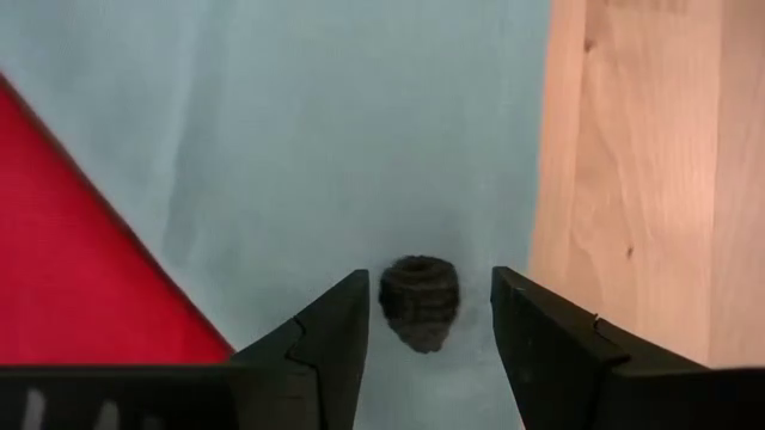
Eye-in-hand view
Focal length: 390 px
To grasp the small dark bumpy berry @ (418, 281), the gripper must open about 0.8 in.
